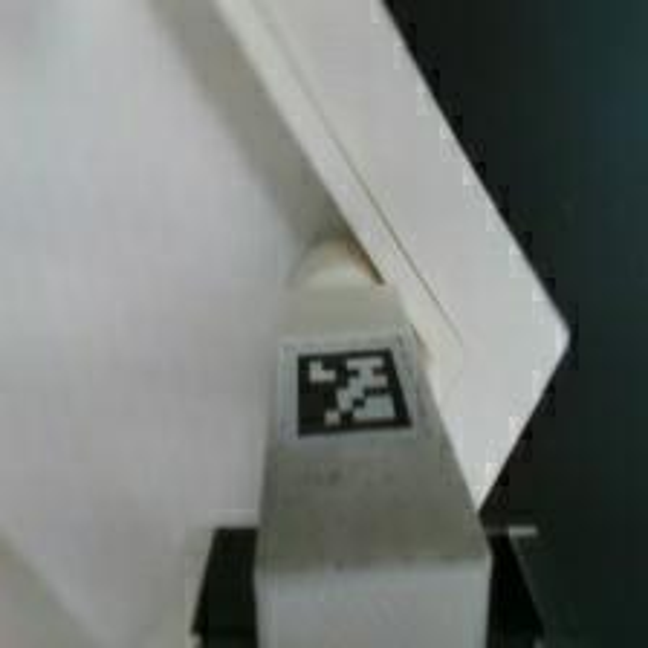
In this picture, how far from the camera is the surface at 580,108, in inches?
5.8 in.
Who's closer to the camera, the surface at 371,186 or the surface at 33,513?
The surface at 371,186.
Give me the range from the camera to the surface at 588,102. Answer in inches.
5.8 in.
How far does the surface at 585,140 lie from the point of view of this shot, in inches?
5.8 in.
Which one is farther, camera-wise: the surface at 603,470 or the surface at 105,102?
The surface at 603,470.
